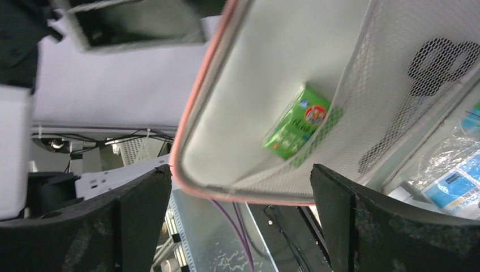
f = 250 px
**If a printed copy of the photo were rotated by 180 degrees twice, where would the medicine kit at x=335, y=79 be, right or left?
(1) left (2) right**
2

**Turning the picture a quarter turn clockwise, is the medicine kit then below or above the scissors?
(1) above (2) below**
1

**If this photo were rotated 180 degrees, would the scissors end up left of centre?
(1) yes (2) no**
1

